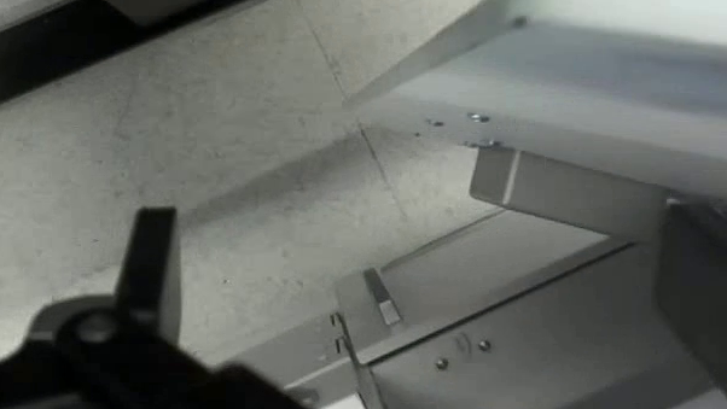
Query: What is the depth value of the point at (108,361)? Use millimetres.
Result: 107 millimetres
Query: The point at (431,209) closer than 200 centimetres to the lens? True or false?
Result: true
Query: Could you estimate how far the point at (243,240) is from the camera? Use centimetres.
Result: 97.3 centimetres
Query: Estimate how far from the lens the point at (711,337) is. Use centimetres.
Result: 15.3 centimetres
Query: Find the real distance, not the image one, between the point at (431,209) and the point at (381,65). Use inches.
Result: 6.6 inches
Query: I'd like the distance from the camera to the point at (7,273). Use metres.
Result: 0.957 metres
